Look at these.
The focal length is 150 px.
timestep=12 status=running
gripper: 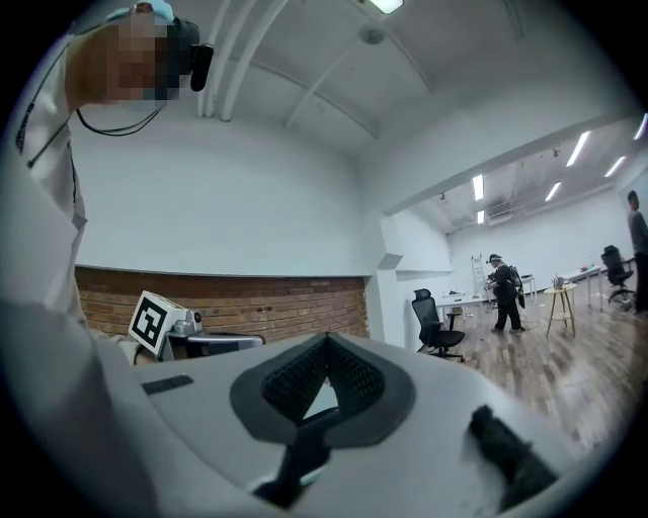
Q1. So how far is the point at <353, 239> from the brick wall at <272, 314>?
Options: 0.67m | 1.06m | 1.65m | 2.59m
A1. 1.06m

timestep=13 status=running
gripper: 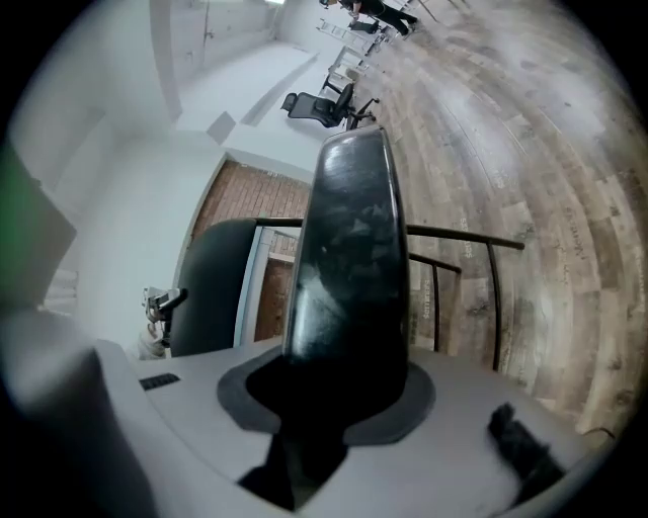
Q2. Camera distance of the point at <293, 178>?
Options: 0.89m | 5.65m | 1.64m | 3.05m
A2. 1.64m

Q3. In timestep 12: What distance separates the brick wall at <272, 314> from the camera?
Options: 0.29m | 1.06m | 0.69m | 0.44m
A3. 1.06m

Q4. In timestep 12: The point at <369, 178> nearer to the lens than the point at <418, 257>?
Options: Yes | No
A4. Yes

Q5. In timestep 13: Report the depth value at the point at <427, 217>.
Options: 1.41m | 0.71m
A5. 0.71m

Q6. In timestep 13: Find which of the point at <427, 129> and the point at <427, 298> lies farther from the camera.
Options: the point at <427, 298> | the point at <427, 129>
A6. the point at <427, 129>

